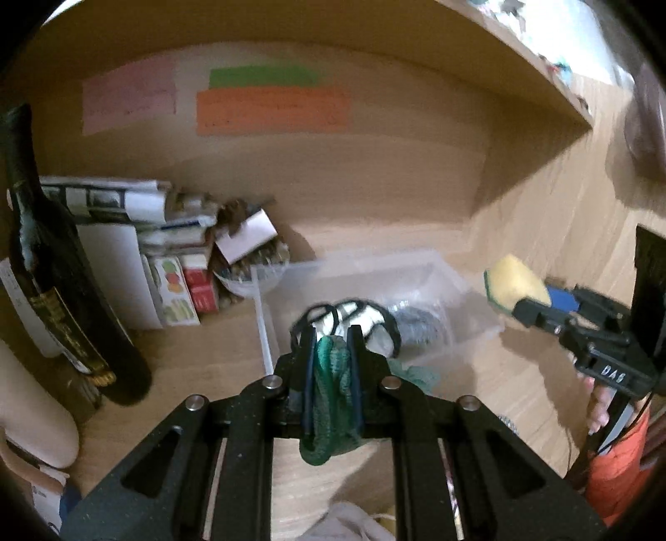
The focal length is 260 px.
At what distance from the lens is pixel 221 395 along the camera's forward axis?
220 millimetres

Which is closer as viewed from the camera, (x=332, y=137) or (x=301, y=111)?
(x=301, y=111)

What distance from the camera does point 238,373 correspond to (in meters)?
0.245

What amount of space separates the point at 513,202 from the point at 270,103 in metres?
0.440

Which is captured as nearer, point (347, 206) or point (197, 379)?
point (197, 379)

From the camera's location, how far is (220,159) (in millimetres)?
284

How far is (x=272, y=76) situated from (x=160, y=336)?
35.1 centimetres

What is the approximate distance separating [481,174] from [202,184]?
509 mm

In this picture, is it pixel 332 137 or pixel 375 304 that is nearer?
pixel 375 304

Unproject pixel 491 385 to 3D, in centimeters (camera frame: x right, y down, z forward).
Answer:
(20.0, 14.4, 24.8)

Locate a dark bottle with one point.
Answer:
[54, 266]

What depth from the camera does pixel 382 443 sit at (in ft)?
0.647

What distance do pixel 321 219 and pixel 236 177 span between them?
14.7 centimetres

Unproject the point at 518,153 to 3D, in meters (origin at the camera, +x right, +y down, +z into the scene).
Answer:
(0.344, -0.212, 0.337)

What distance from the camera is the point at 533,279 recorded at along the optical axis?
149mm

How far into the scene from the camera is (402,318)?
28.3 centimetres

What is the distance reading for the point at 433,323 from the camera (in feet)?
0.927

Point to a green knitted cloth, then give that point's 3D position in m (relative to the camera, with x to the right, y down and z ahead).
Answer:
[333, 400], at (0.001, 0.051, 0.091)

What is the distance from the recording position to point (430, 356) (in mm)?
199
